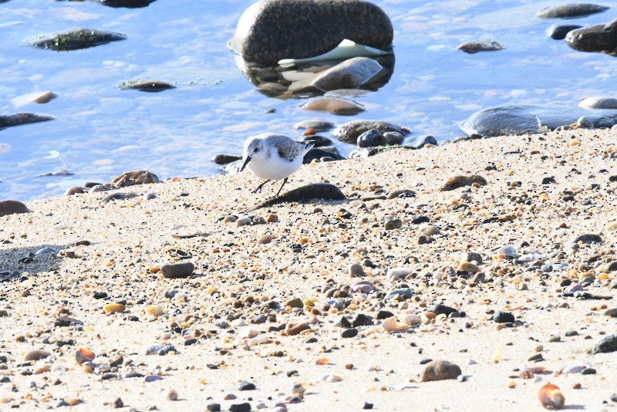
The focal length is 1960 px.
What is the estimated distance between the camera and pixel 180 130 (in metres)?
24.0

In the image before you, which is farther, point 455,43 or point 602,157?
point 455,43

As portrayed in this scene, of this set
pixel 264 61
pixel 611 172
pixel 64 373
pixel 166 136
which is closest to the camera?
pixel 64 373

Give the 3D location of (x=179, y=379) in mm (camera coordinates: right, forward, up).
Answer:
(-546, 8273, -735)

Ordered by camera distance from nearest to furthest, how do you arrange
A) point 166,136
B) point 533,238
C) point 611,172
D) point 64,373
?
point 64,373, point 533,238, point 611,172, point 166,136

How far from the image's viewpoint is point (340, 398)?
7352 millimetres

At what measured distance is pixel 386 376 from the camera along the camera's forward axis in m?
7.76

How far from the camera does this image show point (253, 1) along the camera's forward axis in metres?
34.1

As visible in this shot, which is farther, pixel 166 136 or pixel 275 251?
pixel 166 136

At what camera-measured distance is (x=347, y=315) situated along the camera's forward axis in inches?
373

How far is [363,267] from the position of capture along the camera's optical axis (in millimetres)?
11070

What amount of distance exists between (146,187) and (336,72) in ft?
30.0

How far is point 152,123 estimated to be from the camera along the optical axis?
24.6m

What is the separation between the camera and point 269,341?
9109 millimetres

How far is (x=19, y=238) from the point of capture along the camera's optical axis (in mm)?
14594

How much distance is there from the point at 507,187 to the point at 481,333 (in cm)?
551

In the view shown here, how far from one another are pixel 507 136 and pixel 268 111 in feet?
24.0

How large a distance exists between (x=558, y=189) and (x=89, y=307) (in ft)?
13.0

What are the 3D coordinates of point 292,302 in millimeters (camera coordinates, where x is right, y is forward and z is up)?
(-81, 10023, -496)

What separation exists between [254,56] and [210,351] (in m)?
19.8

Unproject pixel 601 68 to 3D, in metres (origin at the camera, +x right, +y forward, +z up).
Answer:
(4.07, 27.25, 1.92)

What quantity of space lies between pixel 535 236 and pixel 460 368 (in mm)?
3727

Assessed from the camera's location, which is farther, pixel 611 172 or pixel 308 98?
pixel 308 98
